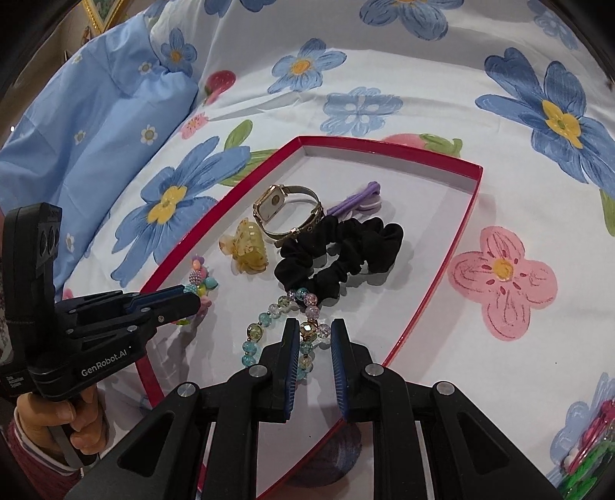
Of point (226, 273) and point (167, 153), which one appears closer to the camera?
point (226, 273)

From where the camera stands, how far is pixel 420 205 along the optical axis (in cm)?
17.0

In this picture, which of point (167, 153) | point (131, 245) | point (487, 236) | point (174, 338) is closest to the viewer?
point (487, 236)

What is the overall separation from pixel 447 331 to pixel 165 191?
41.6 centimetres

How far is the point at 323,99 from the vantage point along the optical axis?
280 millimetres

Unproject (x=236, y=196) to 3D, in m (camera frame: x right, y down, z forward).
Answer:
(-0.081, -0.072, 0.237)

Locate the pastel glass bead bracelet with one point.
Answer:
(269, 323)

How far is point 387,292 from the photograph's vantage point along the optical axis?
14.3cm

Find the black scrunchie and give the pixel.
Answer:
[338, 254]

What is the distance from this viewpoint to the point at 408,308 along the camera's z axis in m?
0.132

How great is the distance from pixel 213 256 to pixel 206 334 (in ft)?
0.258

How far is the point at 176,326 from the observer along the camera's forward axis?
18.5 centimetres

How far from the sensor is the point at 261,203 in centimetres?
20.7

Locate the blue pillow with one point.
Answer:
(88, 127)

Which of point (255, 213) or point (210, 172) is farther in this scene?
point (210, 172)

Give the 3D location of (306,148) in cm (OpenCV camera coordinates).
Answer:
(-0.7, -13.9, 26.1)

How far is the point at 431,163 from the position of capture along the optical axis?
17.1 cm

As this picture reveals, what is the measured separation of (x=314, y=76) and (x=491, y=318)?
39.2 centimetres

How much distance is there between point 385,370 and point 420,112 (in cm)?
27.6

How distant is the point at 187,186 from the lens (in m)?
0.303
